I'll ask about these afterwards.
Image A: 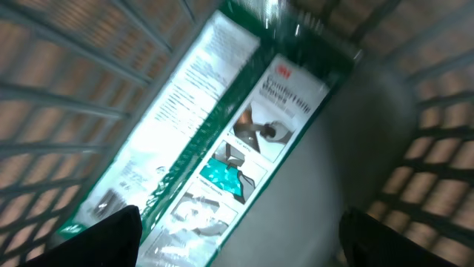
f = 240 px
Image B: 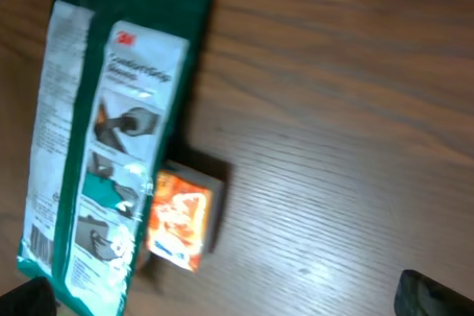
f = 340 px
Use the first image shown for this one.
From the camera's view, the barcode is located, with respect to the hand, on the left.
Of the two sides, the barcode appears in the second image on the left.
